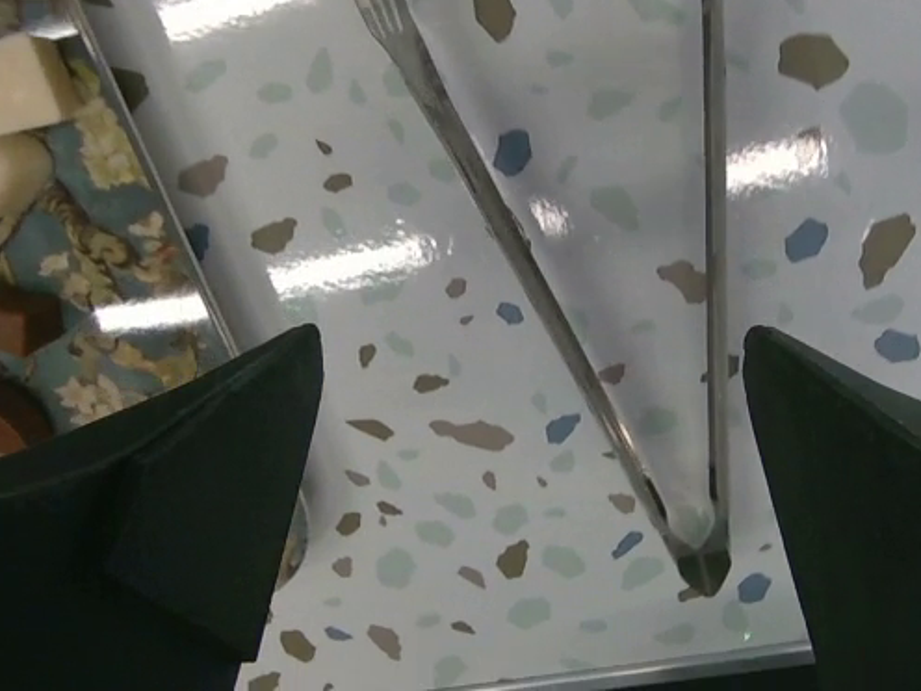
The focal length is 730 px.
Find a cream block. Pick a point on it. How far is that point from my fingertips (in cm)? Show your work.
Where the fingertips would meet: pixel (531, 344), depth ~ 14.9 cm
Cream block: pixel (17, 88), depth ~ 22.1 cm
Ahead = object depth - fingertip depth = 22.1 - 14.9 = 7.2 cm
Right of the fingertips ~ -15.8 cm
Down from the fingertips ~ -6.9 cm
Distance = sqrt(ahead**2 + right**2 + down**2) = sqrt(7.2**2 + (-15.8)**2 + (-6.9)**2) = 18.7 cm
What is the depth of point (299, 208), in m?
0.251
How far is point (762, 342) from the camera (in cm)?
13.8
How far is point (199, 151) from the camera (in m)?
0.247
